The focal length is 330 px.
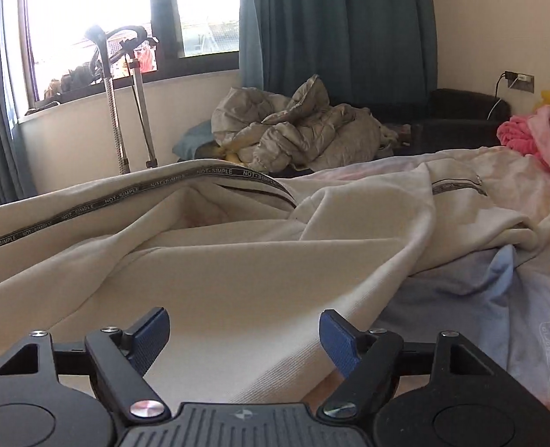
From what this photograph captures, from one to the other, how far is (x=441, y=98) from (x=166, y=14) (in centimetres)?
160.8

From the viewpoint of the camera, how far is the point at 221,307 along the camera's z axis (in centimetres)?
24.1

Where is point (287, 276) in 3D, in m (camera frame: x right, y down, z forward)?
(0.010, 0.043, 0.265)

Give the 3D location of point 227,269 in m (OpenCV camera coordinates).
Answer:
(-0.038, 0.037, 0.261)

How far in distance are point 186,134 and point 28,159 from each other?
34.95 inches

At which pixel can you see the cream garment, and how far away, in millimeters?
(204,276), 253 millimeters

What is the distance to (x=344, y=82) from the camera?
1.59 m

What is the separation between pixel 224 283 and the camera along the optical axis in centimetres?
25.4

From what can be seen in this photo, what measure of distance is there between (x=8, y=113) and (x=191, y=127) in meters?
0.96

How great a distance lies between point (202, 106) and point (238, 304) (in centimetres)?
148.0

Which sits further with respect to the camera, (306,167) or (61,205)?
(306,167)

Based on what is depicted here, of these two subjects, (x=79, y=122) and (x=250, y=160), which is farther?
(x=79, y=122)

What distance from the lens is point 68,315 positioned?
0.21 m

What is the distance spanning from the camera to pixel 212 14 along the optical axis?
148.3 cm

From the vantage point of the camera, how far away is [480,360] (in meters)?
0.07

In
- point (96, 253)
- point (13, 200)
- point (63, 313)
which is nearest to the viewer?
point (63, 313)

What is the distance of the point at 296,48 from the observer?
1.48 metres

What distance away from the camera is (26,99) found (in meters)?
1.31
